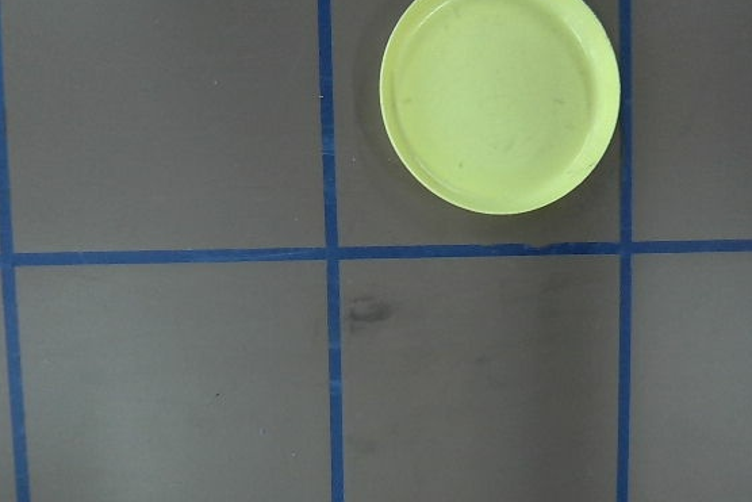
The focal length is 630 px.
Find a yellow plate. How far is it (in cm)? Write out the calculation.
Position in the image: (502, 89)
Edges: (380, 93), (620, 93)
Size in the image = 620 - 380 = 240 px
Real size: about 18.5 cm
Distance from the camera = focal length * real size / size in the image = 630 * 18.5 / 240 = 48.6 cm
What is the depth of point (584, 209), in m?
0.505
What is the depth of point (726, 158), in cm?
51.2
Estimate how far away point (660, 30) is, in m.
0.498
